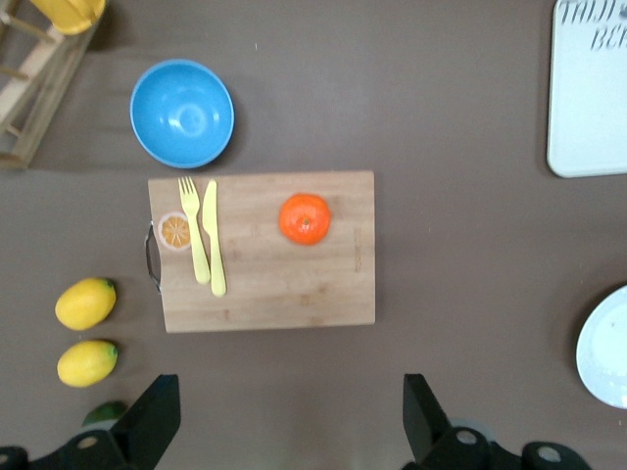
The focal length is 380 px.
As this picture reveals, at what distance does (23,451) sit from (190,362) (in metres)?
0.549

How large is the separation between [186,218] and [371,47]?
0.361m

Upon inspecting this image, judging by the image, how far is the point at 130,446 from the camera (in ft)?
0.373

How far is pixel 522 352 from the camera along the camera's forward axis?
0.630 meters

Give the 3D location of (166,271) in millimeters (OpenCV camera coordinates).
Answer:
(-227, 49, 571)

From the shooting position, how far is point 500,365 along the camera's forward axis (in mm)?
634

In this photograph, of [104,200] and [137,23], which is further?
[104,200]

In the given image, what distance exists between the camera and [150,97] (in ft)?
1.647

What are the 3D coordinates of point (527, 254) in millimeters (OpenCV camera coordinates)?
(335, 24, 599)

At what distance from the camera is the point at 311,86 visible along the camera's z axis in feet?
1.777

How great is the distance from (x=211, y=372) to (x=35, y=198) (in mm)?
375

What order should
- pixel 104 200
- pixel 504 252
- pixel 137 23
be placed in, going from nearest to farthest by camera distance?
1. pixel 137 23
2. pixel 104 200
3. pixel 504 252

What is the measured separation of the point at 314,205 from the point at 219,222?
0.499 ft

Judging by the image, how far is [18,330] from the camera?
0.594 m

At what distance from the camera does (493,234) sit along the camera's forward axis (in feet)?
1.939

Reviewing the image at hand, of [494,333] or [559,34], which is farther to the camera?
[494,333]

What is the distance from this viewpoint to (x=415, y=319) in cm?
61.3

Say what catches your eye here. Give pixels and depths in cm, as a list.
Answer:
- orange [305, 217]: 50.4 cm
